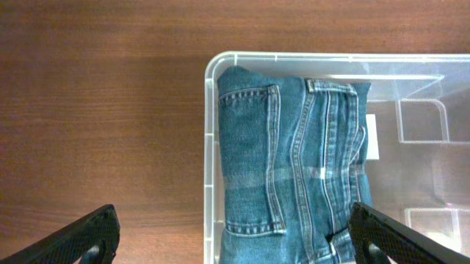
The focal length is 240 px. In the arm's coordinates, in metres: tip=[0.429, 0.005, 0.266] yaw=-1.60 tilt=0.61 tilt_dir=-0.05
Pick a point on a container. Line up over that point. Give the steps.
Container: pixel (418, 97)
Where the gripper would land: (233, 189)
Gap right in the picture ~ 0.304 m
Gap up in the picture ~ 0.136 m
Picture right, in the arm's axes = (cos(yaw), sin(yaw)) = (cos(-1.60), sin(-1.60)) = (-0.029, -1.000)
Picture up, in the arm's axes = (-sin(yaw), cos(yaw)) = (1.000, -0.029)
Move = gap right * picture right + gap up * picture up = 0.304 * (-0.029, -1.000) + 0.136 * (1.000, -0.029) = (0.127, -0.308) m
New position = tip + move = (0.429, 0.005) + (0.127, -0.308) = (0.556, -0.303) m
Distance to move = sqrt(0.127**2 + (-0.308)**2) = 0.333 m
Lined up before the move (within 0.02 m)? 0.333 >= 0.02, so no
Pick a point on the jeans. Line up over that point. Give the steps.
Jeans: pixel (292, 127)
Where the gripper would land: (233, 189)
Gap right in the picture ~ 0.064 m
Gap up in the picture ~ 0.064 m
Picture right, in the arm's axes = (cos(yaw), sin(yaw)) = (cos(-1.60), sin(-1.60)) = (-0.029, -1.000)
Picture up, in the arm's axes = (-sin(yaw), cos(yaw)) = (1.000, -0.029)
Move = gap right * picture right + gap up * picture up = 0.064 * (-0.029, -1.000) + 0.064 * (1.000, -0.029) = (0.062, -0.066) m
New position = tip + move = (0.429, 0.005) + (0.062, -0.066) = (0.491, -0.061) m
Distance to move = sqrt(0.062**2 + (-0.066)**2) = 0.091 m
Lined up before the move (within 0.02 m)? 0.091 >= 0.02, so no
